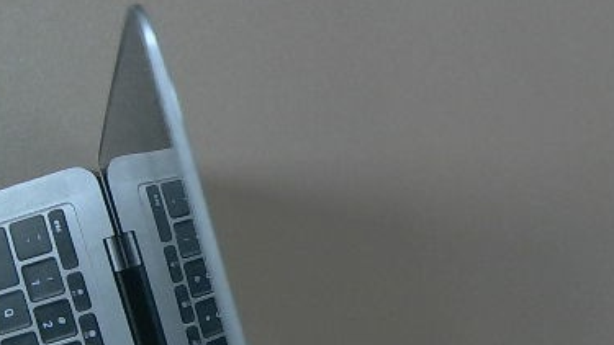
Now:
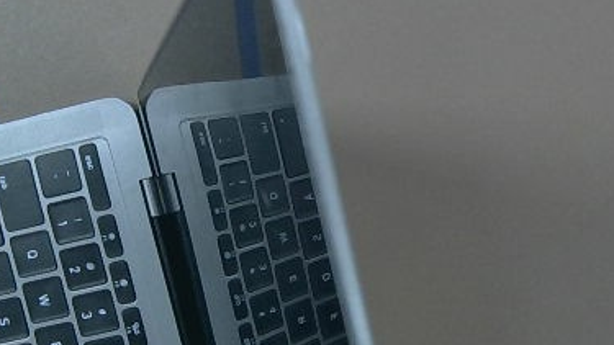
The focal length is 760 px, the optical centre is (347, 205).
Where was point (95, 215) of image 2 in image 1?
[65, 273]
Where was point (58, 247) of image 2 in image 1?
[32, 305]
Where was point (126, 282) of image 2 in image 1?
[95, 332]
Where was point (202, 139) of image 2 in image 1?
[156, 201]
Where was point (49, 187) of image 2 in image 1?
[23, 250]
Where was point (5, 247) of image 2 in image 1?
out of view
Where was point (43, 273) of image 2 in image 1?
[19, 330]
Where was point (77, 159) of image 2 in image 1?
[47, 224]
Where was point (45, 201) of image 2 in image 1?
[19, 264]
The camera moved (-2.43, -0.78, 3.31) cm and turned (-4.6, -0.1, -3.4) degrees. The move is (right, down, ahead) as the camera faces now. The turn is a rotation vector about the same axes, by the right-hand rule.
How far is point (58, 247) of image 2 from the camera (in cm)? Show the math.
Same point in image 1: (32, 305)
Lens distortion: small
Corrected for the turn = (32, 305) rotated by (4.6, 0.1, 3.4) degrees = (32, 225)
Parallax in x = 32 - 58 = -26 px
Pixels from centre = 32 - 347 = -315 px
Depth = (focal length · move right - pixels from centre · move ahead) / parallax = (760 · (-2.43) - (-315) · 3.31) / (-26) = (-1846.8 - (-1042.65)) / (-26) = -804.15 / (-26) = 30.9 cm
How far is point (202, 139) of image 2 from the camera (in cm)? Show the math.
Same point in image 1: (156, 201)
Lens distortion: small
Corrected for the turn = (156, 201) rotated by (4.6, 0.1, 3.4) degrees = (159, 129)
Parallax in x = 159 - 202 = -43 px
Pixels from centre = 159 - 347 = -188 px
Depth = (focal length · move right - pixels from centre · move ahead) / parallax = (760 · (-2.43) - (-188) · 3.31) / (-43) = (-1846.8 - (-622.28)) / (-43) = -1224.52 / (-43) = 28.5 cm
